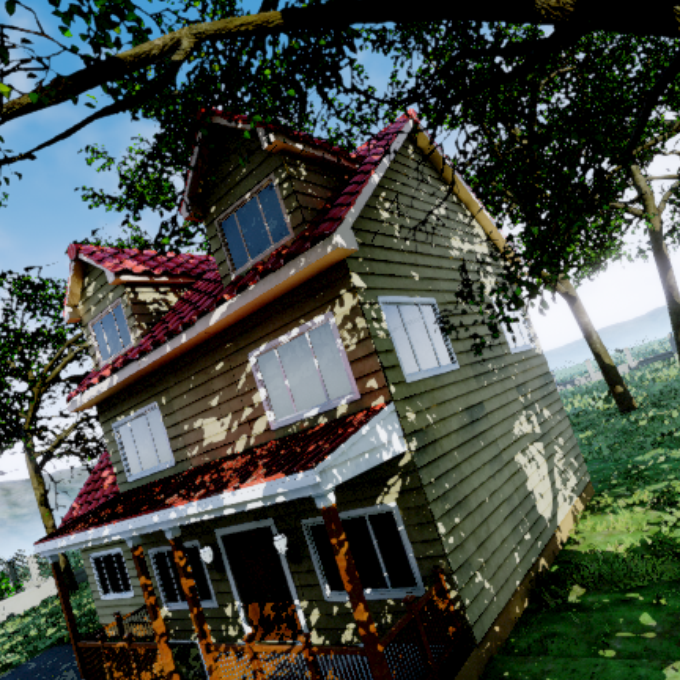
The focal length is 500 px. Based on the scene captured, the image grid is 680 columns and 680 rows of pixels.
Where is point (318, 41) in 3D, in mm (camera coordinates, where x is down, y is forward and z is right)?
(-3099, 5498, -223)

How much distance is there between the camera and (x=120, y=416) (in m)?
11.4

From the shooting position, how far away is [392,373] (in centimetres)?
738

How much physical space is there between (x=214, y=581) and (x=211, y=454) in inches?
106

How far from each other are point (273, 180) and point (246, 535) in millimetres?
6361

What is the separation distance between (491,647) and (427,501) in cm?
231

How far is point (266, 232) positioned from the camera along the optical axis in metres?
8.43

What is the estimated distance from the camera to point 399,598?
23.9 ft

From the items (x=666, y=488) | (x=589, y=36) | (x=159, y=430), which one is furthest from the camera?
(x=589, y=36)

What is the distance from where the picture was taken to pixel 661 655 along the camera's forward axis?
18.9 ft

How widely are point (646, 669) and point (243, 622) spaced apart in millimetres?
6851

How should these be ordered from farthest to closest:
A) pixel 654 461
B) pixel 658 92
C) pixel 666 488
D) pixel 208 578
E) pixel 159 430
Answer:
pixel 654 461 > pixel 666 488 > pixel 159 430 > pixel 208 578 > pixel 658 92

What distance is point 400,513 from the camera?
7.19 meters

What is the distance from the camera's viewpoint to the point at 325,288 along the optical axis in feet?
25.4

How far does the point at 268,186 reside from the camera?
27.3 ft

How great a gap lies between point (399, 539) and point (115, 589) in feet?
35.9

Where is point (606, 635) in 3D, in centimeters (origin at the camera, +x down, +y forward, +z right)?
(399, 654, 360)

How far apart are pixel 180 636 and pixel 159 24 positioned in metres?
12.2

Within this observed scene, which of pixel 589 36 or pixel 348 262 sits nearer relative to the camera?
pixel 348 262

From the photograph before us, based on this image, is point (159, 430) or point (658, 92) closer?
point (658, 92)

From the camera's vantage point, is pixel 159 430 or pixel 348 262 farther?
pixel 159 430

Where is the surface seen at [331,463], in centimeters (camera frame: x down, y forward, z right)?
(143, 572, -10)

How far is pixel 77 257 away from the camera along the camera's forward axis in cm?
1145
